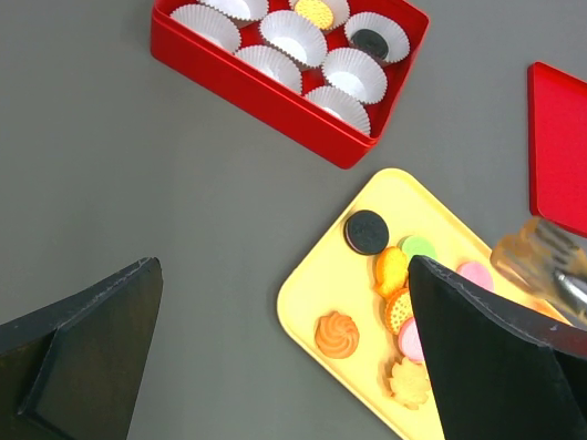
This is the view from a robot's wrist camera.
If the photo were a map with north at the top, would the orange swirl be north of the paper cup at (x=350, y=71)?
no

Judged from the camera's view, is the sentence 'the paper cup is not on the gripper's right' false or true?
false

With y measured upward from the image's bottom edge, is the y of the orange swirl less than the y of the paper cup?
yes

